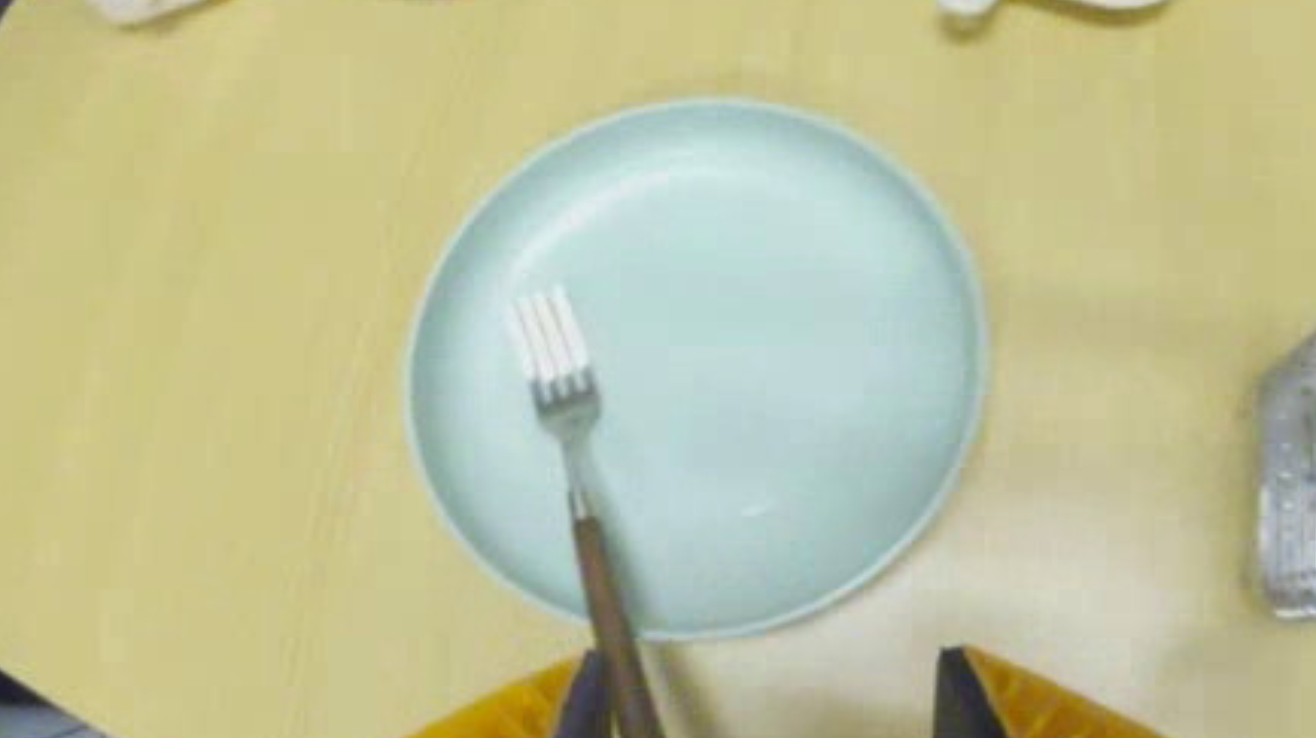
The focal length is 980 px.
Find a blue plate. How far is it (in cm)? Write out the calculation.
Location: (758, 259)
Edge pixels: (408, 369), (983, 369)
Apparent span = 983 - 408 = 575 px
Real span ~ 20.1 cm
Depth = focal length * real span / apparent span = 980 * 20.1 / 575 = 34.3 cm
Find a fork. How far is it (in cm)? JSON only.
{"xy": [542, 320], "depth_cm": 34.9}
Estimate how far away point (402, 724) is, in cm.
29.1
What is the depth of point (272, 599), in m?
0.32
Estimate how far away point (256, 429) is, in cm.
34.7
